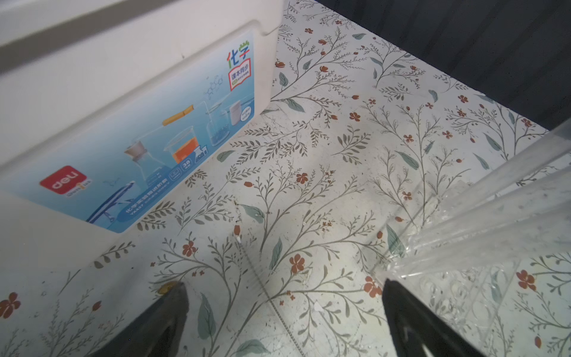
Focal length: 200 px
### Please report how much more distance separates the camera from point 166,238 than from point 99,31. Tell me briefly.
The front-to-back separation from point 99,31 back to point 166,238 is 10.9 cm.

### distance from camera to the rack near 463,287? Tell me briefly.
The estimated depth of the rack near 463,287 from the camera is 19.7 cm.

### Figure out whether point 98,130 or the thin long rod near 262,284 is nearer the camera. Tell me briefly.
Of the thin long rod near 262,284 and point 98,130, the camera is closer to point 98,130.

